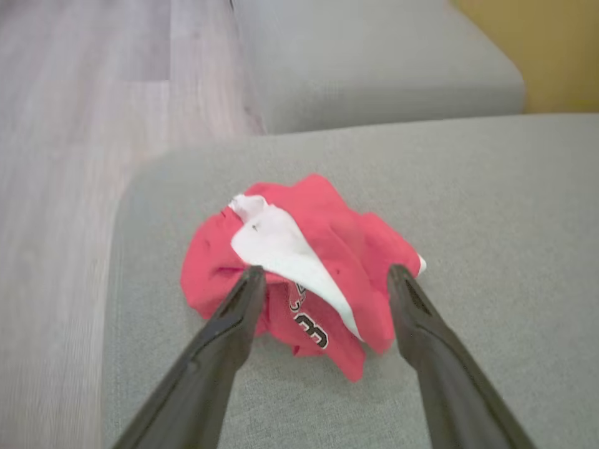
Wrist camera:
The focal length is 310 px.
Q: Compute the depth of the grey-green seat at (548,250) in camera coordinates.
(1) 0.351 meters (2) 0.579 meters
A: 1
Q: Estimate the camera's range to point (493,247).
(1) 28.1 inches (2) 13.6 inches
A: 2
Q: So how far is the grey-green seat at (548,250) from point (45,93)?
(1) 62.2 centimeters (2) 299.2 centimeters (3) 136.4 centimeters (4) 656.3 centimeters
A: 3
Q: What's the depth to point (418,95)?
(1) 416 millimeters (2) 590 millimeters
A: 2
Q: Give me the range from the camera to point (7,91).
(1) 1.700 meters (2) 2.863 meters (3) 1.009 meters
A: 3
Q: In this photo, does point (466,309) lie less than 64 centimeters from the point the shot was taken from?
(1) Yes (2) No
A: 1
